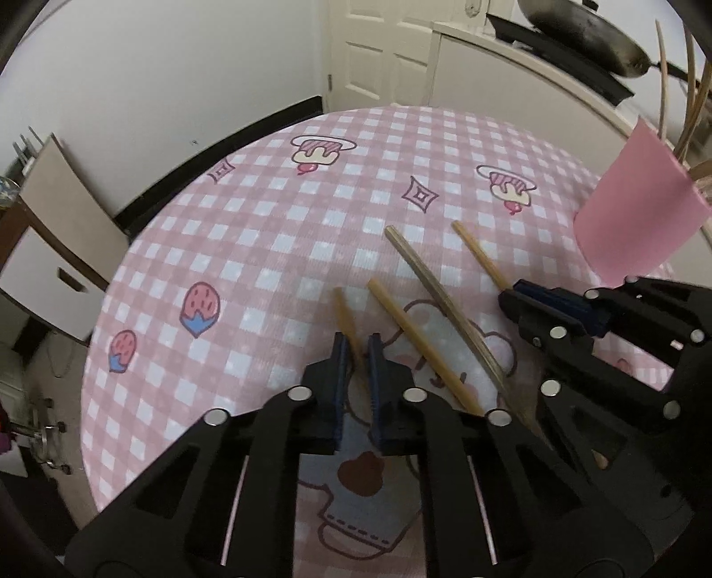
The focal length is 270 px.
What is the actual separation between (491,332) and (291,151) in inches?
7.53

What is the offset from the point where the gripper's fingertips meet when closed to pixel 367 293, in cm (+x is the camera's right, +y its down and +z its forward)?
(0.5, -2.5, 1.0)

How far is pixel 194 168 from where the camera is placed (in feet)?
3.914

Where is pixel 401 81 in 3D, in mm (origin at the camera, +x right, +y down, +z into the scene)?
(187, -844, 979)

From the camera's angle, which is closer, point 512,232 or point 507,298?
point 507,298

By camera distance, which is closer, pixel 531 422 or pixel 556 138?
pixel 531 422

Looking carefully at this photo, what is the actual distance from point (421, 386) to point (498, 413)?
0.053 m

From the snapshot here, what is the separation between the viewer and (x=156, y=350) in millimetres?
120

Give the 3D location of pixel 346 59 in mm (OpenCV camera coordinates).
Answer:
(-58, -1088, 1081)

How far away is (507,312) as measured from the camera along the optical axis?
13.1cm

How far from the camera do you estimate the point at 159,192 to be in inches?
44.06

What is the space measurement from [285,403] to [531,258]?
0.534 ft

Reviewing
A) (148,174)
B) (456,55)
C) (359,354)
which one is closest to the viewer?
(359,354)

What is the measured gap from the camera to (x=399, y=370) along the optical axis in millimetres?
95

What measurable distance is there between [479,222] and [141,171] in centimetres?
148.1

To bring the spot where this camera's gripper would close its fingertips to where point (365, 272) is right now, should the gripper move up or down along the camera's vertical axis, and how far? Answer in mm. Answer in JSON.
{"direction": "up", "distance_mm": 36}

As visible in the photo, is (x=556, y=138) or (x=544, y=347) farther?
(x=556, y=138)

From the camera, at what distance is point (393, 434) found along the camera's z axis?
0.067 metres

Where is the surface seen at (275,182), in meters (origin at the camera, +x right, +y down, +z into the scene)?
(-0.059, -0.065, 0.181)

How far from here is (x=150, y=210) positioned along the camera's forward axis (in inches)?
44.22

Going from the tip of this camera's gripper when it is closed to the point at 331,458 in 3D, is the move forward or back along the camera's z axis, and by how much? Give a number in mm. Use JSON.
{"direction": "back", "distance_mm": 30}

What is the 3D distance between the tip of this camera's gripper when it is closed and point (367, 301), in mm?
23

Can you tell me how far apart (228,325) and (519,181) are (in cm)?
23.2

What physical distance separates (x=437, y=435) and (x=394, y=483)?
6.1 centimetres

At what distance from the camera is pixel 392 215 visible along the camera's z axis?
16.6 centimetres

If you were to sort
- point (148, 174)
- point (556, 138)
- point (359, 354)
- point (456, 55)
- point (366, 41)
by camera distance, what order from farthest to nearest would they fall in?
point (148, 174)
point (366, 41)
point (456, 55)
point (556, 138)
point (359, 354)

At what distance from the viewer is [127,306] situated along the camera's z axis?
132 mm
